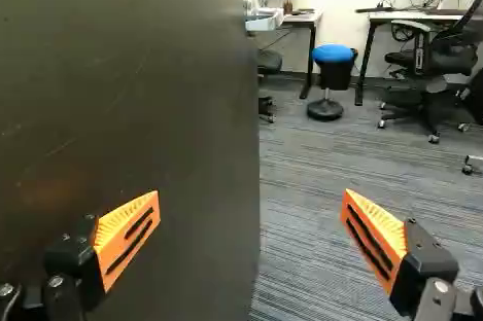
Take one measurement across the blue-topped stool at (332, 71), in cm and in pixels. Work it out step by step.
Physical span ~ 60.1 cm
Endpoints: (327, 119), (336, 44)
Span in the image = sqrt((336 - 327)**2 + (119 - 44)**2) = 76 px
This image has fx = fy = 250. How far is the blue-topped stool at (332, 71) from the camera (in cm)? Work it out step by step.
Distance from the camera = focal length * physical span / span in the image = 250 * 60.1 / 76 = 197.7 cm
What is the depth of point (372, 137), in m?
1.888
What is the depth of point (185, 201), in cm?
29.5
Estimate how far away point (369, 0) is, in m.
2.369
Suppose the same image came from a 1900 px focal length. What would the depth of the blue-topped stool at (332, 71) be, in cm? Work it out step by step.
Distance from the camera = focal length * physical span / span in the image = 1900 * 60.1 / 76 = 1502.5 cm
